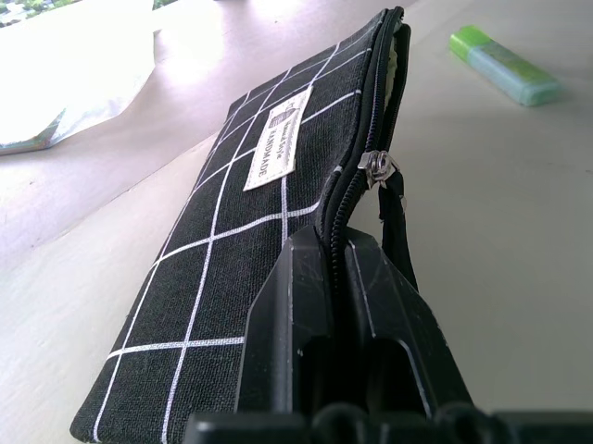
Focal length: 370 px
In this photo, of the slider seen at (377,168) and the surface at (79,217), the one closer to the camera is the slider seen at (377,168).
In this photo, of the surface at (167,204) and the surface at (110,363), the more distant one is the surface at (167,204).
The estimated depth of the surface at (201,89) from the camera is thirty centimetres.
